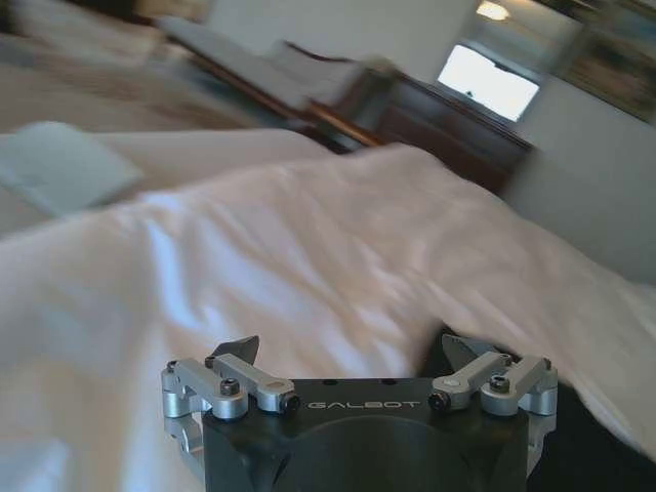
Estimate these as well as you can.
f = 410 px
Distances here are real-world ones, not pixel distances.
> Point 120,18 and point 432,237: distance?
4588 mm
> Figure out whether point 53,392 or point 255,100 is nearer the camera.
Point 53,392
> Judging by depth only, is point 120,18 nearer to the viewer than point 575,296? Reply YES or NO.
NO
